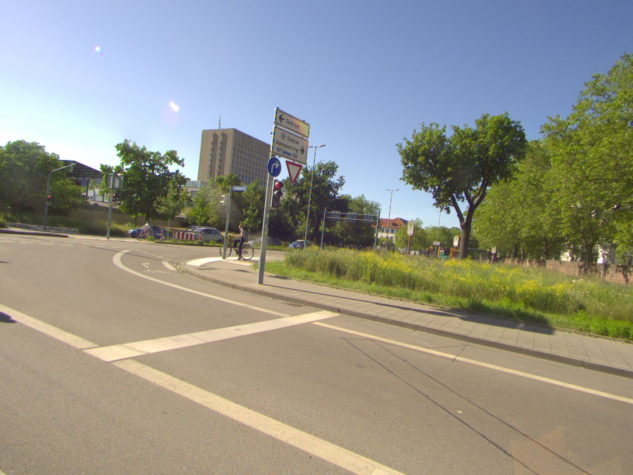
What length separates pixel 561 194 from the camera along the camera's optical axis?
32988 mm

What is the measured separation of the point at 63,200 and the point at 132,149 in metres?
11.3

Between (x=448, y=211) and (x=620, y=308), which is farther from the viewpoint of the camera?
(x=448, y=211)

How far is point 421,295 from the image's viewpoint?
1238cm

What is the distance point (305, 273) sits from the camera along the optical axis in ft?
49.9

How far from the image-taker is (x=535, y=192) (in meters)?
40.0

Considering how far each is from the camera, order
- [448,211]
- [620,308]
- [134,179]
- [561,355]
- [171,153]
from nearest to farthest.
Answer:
1. [561,355]
2. [620,308]
3. [448,211]
4. [134,179]
5. [171,153]

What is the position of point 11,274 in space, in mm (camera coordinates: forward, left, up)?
(8883, 7125, -832)

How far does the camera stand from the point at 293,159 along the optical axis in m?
12.5

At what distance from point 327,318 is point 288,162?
5.52 metres

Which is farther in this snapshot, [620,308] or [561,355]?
[620,308]

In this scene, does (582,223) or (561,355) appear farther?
(582,223)

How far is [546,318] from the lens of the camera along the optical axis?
10462mm

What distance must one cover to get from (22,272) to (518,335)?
11.8 m

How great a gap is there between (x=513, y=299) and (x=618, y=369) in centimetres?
508

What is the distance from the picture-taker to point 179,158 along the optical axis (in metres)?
55.7

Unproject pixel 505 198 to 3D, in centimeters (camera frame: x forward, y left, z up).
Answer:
(5366, -2540, 496)

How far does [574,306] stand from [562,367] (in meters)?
5.25

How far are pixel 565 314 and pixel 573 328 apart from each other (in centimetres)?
167

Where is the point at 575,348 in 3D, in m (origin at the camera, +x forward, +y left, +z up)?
(8.17, -5.33, -2.21)

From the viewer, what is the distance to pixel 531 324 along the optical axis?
33.3 ft

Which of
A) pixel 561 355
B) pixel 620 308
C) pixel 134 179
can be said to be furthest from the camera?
pixel 134 179

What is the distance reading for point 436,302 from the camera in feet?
38.1
